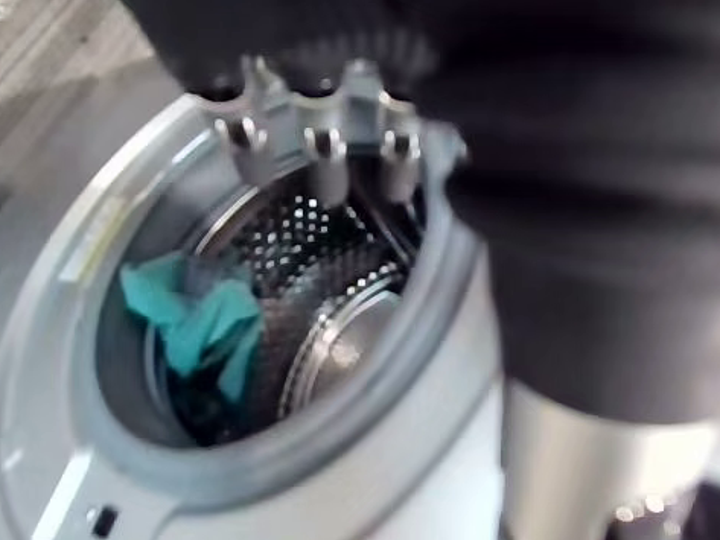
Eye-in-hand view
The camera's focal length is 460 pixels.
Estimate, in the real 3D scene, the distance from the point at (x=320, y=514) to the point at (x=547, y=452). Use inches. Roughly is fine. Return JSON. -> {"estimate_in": 7}
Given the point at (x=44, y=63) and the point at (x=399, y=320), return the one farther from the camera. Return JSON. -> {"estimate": "point at (x=44, y=63)"}
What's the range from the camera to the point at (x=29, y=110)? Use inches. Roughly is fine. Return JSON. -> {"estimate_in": 23}
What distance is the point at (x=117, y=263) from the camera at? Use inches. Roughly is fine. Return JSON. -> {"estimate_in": 16}
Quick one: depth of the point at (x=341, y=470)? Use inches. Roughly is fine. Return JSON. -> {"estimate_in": 9}
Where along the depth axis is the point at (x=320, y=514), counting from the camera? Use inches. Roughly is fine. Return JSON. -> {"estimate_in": 9}
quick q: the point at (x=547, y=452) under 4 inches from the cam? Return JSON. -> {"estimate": true}
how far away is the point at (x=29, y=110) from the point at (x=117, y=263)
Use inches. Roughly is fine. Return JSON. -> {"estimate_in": 14}
